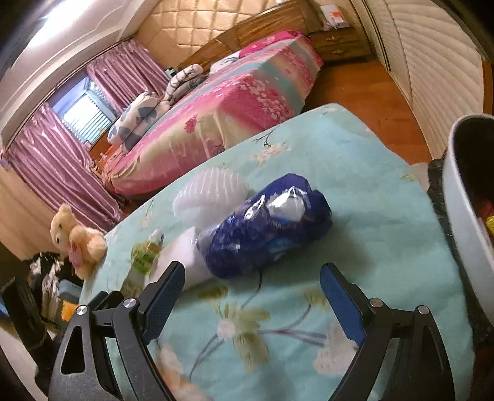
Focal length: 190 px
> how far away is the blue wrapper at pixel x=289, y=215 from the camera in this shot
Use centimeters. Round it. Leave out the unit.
10
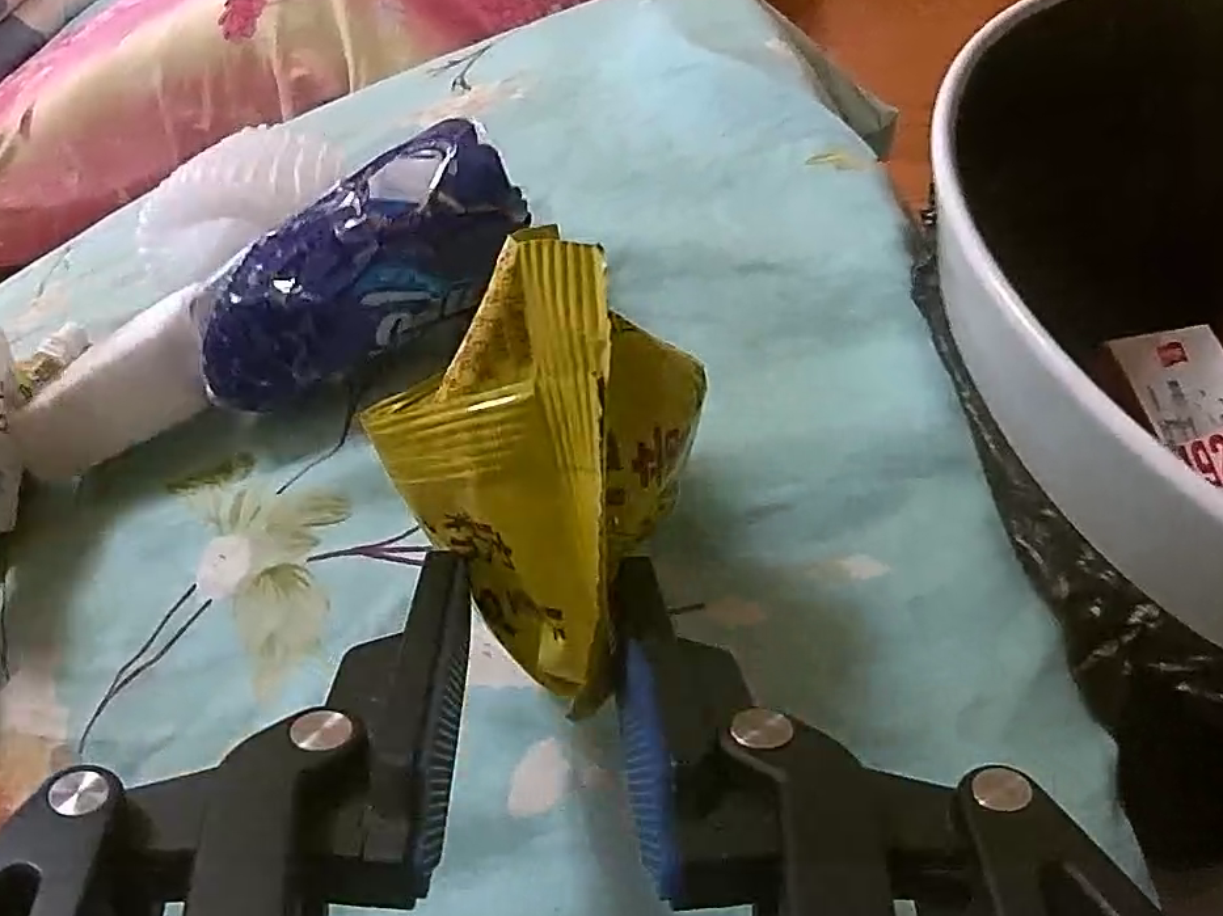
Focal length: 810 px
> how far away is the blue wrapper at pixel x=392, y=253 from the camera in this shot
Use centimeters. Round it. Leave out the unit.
17
